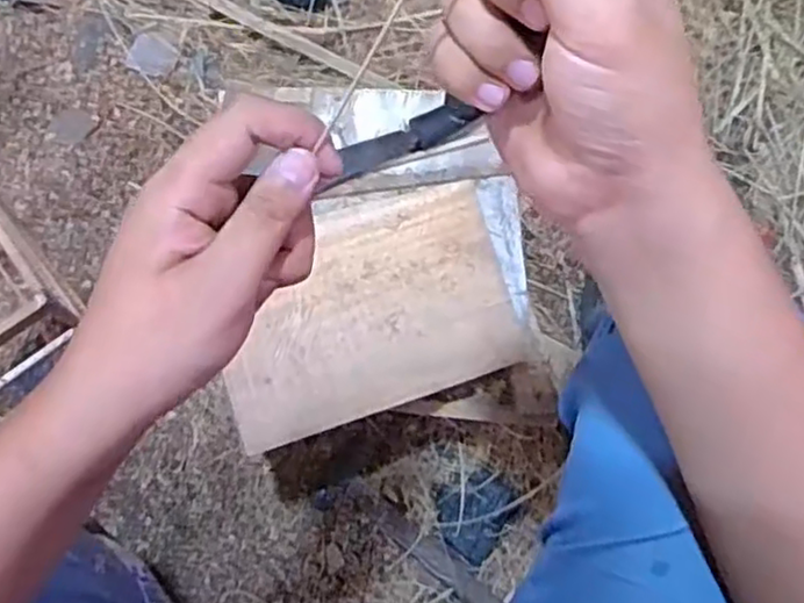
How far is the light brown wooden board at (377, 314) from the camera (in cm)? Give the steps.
Edges: (223, 377), (525, 271)
Physical size ≈ 30.4 cm
Apparent size = sqrt((525 - 223)^2 + (377 - 271)^2) = 320 px
Focal length ≈ 770 px
Distance = focal length * physical size / apparent size = 770 * 30.4 / 320 = 73.2 cm
